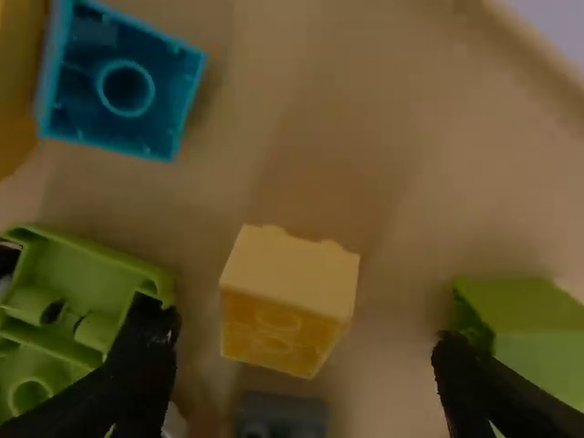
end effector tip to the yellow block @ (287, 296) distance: 1.8 centimetres
